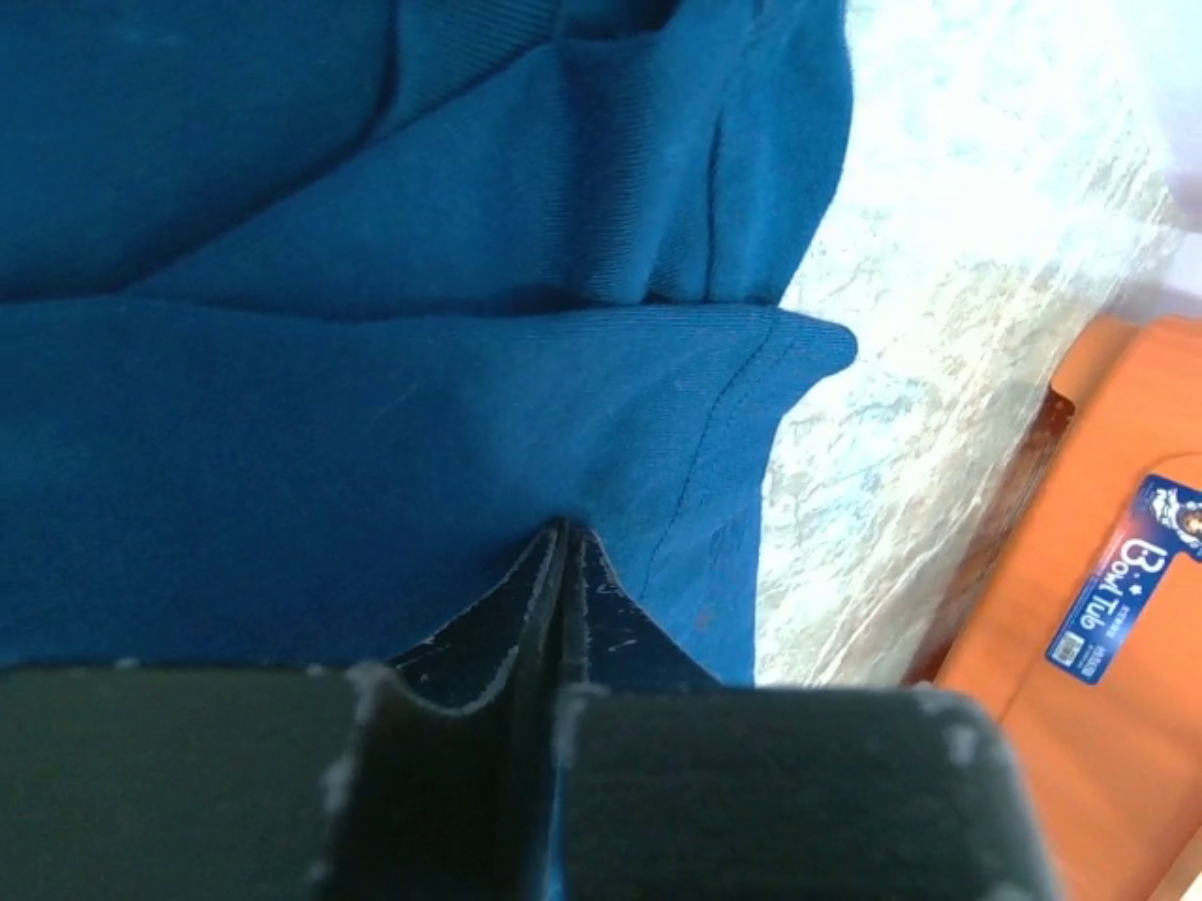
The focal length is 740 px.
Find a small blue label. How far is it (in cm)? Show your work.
Location: (1157, 530)
Opposite edges: (1082, 678), (1189, 489)
Apparent size = sqrt((1189 - 1082)^2 + (678 - 489)^2) = 217 px
Actual size ≈ 11.6 cm
Distance from the camera = focal length * actual size / apparent size = 740 * 11.6 / 217 = 39.6 cm
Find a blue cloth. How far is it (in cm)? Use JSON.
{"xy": [310, 374], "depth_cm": 10.0}
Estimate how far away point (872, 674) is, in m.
0.423
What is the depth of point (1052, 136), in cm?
25.4
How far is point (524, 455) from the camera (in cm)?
13.2
